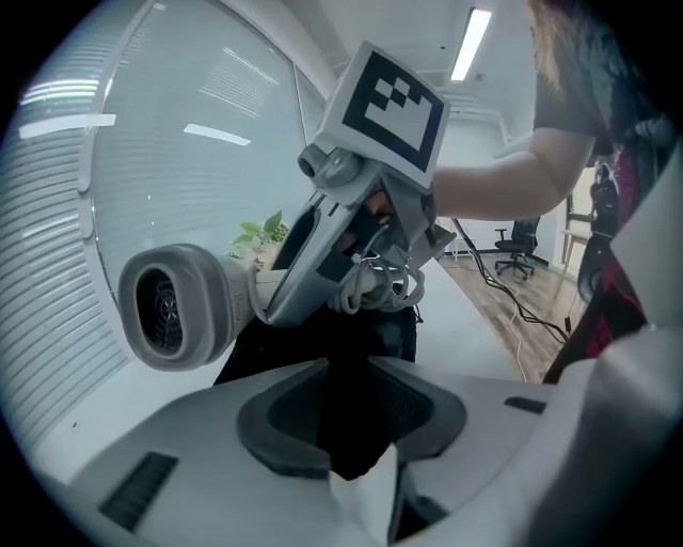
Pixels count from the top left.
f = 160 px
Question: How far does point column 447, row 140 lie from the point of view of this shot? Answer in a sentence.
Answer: Point column 447, row 140 is at a depth of 214.3 cm.

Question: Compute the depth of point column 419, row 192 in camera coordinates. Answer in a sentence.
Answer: The camera sees point column 419, row 192 at a depth of 9.6 cm.

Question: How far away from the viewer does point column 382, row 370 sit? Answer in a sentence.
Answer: The range from the camera to point column 382, row 370 is 6.5 cm.

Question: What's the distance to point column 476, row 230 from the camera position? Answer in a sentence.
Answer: From where the picture was taken, point column 476, row 230 is about 257.8 cm away.

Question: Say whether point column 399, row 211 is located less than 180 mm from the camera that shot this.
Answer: yes

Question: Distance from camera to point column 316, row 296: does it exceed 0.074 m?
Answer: yes

